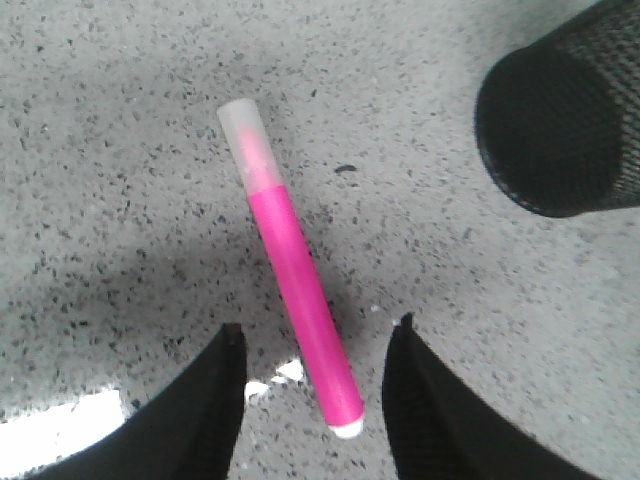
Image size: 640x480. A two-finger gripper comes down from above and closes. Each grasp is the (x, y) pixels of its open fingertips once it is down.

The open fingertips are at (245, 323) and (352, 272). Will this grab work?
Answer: Yes

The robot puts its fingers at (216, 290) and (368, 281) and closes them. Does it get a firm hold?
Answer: Yes

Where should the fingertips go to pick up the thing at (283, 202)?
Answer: [[244, 284], [333, 250]]

